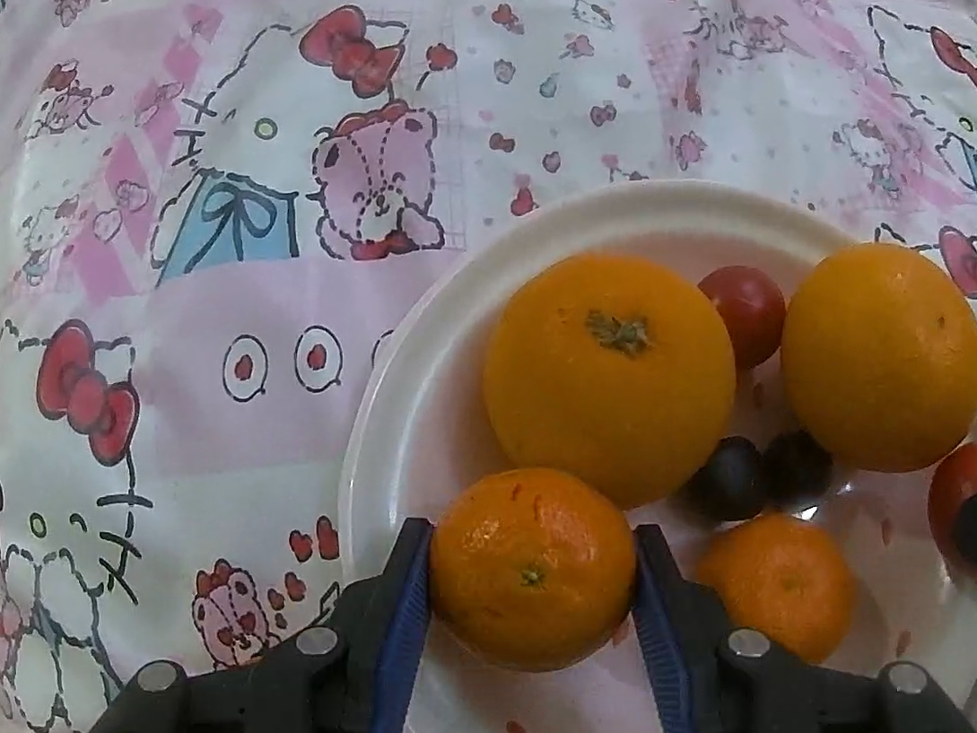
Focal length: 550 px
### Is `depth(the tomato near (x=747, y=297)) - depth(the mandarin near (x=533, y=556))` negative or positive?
positive

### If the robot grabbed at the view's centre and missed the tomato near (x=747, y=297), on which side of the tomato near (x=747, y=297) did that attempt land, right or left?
left

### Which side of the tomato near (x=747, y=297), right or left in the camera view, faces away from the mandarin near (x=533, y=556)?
right

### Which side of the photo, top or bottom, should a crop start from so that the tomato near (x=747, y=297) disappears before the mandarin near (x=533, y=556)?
top

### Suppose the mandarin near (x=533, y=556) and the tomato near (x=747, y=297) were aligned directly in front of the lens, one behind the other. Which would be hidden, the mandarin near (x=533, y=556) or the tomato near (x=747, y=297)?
the tomato

